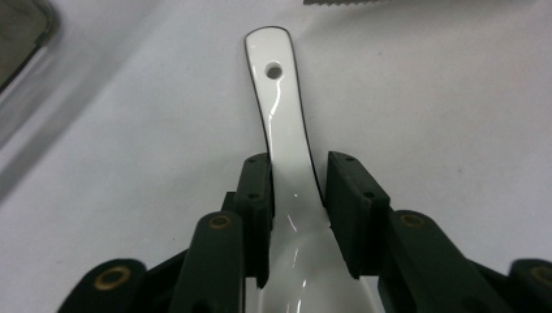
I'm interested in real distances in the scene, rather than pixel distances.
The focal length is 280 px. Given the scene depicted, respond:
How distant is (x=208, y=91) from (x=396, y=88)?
0.240 feet

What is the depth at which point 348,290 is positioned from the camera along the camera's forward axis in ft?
0.28

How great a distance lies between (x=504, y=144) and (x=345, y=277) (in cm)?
8.6

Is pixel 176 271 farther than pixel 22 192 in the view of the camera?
No

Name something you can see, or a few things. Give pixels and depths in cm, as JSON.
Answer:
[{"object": "spoon", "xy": [287, 150], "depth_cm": 9.0}]

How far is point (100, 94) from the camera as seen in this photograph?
107 millimetres

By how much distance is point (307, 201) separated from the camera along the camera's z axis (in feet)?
0.29

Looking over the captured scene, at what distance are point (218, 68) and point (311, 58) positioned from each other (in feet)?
0.12

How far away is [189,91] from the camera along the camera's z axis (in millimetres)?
108

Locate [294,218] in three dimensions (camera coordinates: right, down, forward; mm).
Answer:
(6, 19, 88)

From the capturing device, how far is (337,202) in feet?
0.27

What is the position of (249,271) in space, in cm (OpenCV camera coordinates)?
(-0.6, 2.9, 7.0)

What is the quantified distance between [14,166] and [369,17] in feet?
0.48

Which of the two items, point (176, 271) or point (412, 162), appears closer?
point (176, 271)

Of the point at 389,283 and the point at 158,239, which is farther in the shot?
the point at 158,239

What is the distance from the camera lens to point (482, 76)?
0.11 metres

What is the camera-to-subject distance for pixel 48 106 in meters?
0.11

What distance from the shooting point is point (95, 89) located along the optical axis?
0.11 metres
